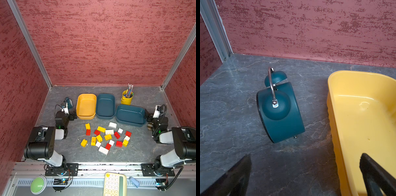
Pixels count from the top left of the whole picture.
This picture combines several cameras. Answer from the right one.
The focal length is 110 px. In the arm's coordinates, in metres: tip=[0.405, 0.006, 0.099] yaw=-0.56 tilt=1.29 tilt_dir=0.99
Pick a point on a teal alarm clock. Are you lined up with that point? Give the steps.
Teal alarm clock: at (280, 110)
Spot straight below the gripper: (299, 185)
Gap right in the image ≈ -0.029 m
Gap up in the image ≈ 0.056 m
Image right, in the arm's axes = (cos(yaw), sin(yaw)) = (cos(-0.56), sin(-0.56)) = (0.847, -0.531)
Image up, in the arm's axes = (-sin(yaw), cos(yaw)) = (0.531, 0.847)
Move = gap right × image right + gap up × image up = -0.029 × (0.847, -0.531) + 0.056 × (0.531, 0.847) = (0.005, 0.063) m
Target = tip + move = (0.405, 0.006) + (0.005, 0.063) = (0.410, 0.069) m
Distance to move = √(0.005² + 0.063²) = 0.063 m
Lined up (within 0.02 m)? 0.063 ≥ 0.02, so no
